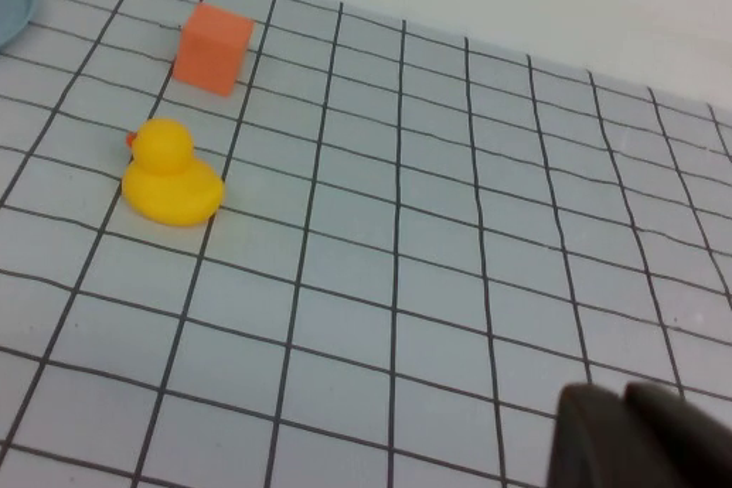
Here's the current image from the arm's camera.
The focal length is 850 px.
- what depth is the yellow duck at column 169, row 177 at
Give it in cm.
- 40.4 cm
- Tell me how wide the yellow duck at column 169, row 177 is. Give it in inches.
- 1.6 in
